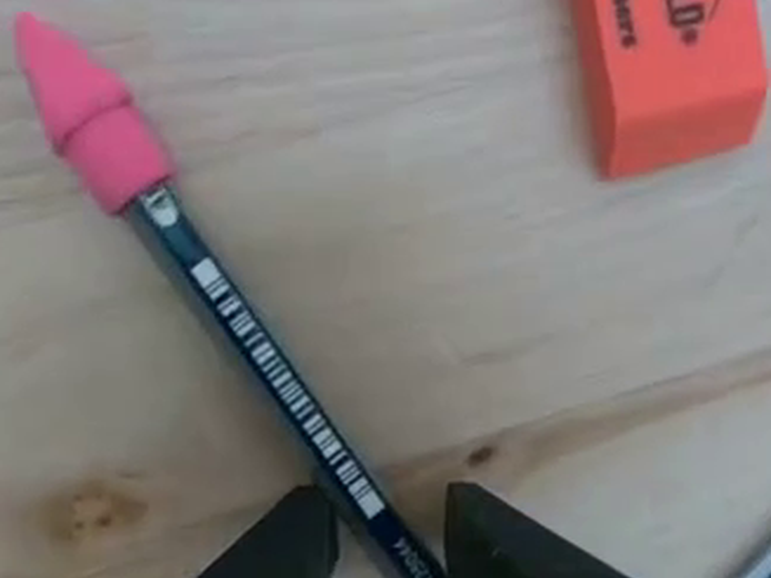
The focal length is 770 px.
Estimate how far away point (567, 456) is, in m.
0.111
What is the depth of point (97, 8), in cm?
9.7
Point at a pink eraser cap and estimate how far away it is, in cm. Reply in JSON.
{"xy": [109, 147], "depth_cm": 9.6}
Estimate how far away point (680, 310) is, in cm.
10.7
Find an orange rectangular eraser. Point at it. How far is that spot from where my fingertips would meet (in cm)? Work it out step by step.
Where the fingertips would meet: at (390, 520), depth ≈ 11.0 cm
Orange rectangular eraser: at (668, 55), depth ≈ 9.6 cm
Ahead = object depth − fingertip depth = 9.6 − 11.0 = -1.4 cm
Right of the fingertips ≈ 3.4 cm
Down from the fingertips ≈ -6.1 cm
Straight-line distance = √(ahead² + right² + down²) = √((-1.4)² + 3.4² + (-6.1)²) = 7.1 cm
